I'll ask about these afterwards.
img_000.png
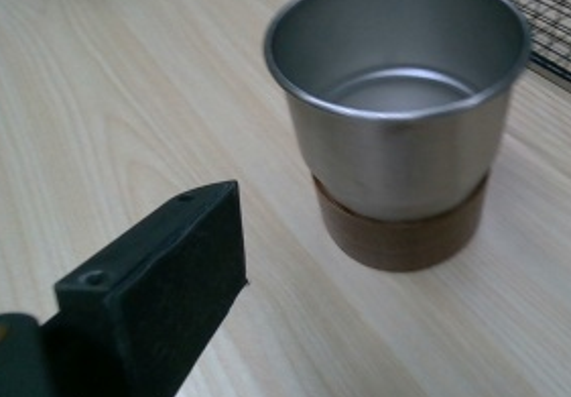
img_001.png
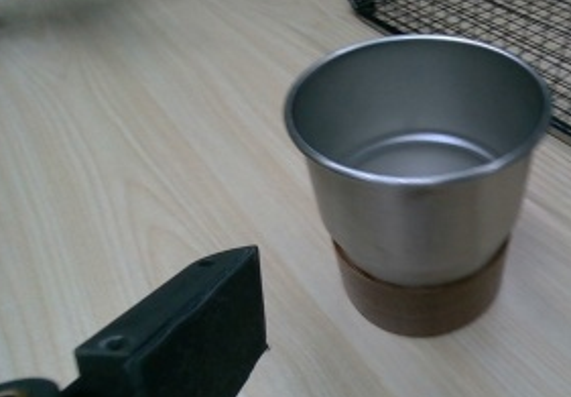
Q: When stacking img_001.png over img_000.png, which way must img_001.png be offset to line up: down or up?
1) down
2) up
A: 2)
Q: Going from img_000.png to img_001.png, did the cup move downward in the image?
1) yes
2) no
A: 1)
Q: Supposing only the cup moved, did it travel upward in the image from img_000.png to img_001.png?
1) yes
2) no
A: 2)
